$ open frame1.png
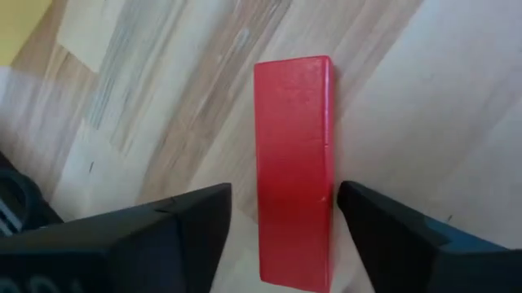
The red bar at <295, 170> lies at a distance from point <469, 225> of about 60 mm.
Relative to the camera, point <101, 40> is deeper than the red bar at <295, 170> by 43 mm.
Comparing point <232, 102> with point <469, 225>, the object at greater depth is point <232, 102>.
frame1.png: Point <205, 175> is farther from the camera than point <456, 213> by 36 mm.
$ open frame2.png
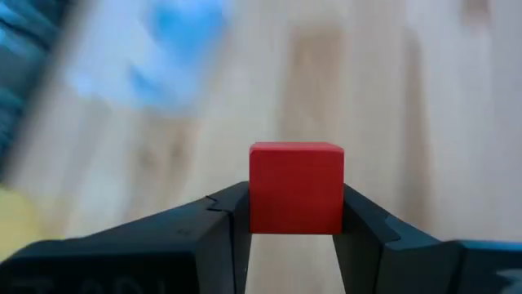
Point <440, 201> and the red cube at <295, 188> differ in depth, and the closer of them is the red cube at <295, 188>.
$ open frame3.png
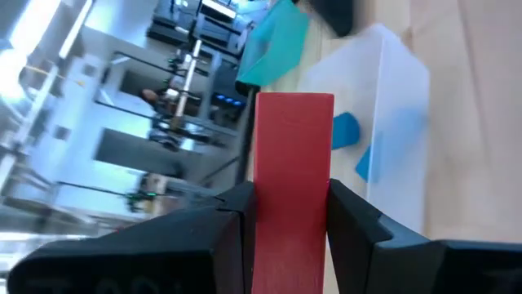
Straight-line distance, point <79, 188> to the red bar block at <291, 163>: 4227 mm.
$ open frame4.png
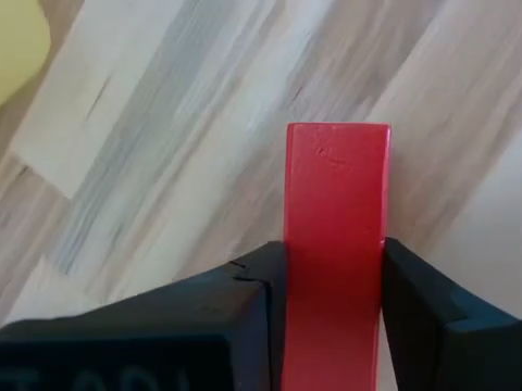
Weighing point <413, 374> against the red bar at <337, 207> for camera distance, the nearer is point <413, 374>.
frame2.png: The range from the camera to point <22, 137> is 422 mm.
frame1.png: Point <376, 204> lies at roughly 81 mm from the camera.
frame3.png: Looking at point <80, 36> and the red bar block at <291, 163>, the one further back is point <80, 36>.
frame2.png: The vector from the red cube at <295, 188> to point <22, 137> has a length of 525 mm.
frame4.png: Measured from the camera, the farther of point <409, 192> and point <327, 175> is point <409, 192>.
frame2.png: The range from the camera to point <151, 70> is 302 mm.
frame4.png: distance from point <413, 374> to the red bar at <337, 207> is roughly 44 mm
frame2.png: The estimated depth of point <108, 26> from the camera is 392 mm.
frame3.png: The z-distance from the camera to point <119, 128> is 3860 mm.
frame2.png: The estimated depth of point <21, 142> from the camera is 418 mm.
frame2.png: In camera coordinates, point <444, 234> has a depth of 134 mm.
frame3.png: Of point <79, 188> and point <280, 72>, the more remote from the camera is point <79, 188>.
